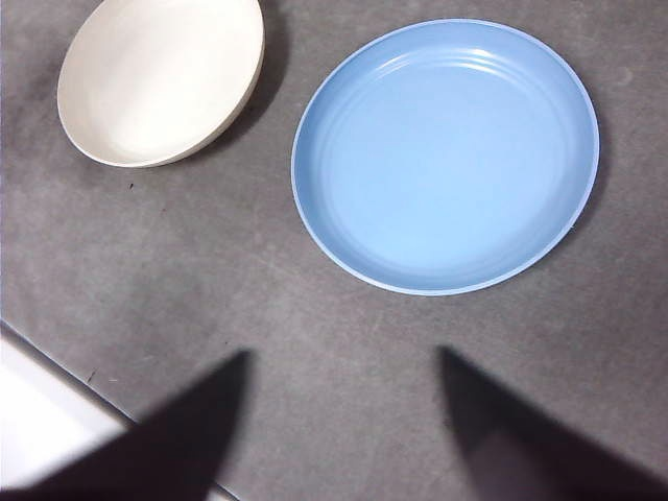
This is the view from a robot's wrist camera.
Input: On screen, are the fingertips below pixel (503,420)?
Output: No.
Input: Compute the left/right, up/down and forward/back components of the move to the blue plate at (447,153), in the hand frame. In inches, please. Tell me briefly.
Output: Travel 2.9 inches to the right, 0.6 inches up and 9.1 inches forward.
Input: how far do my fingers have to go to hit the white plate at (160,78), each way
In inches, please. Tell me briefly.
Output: The fingertips need to go 6.3 inches to the left, 2.4 inches up and 13.3 inches forward.
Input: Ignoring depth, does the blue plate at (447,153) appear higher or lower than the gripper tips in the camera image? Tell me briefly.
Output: The blue plate at (447,153) is higher in the camera image.
